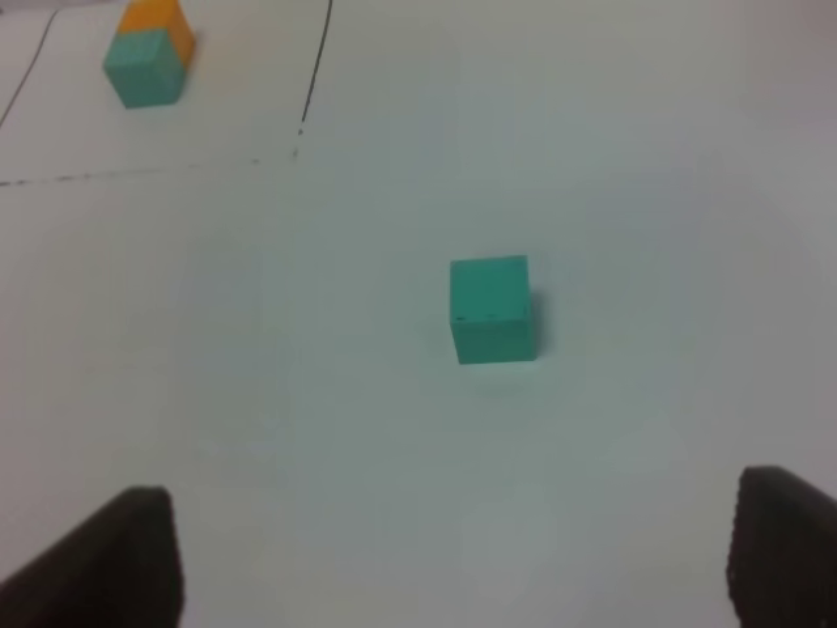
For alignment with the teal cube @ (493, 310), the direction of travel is right.
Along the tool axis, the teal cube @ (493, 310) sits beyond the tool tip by 26.3 cm.
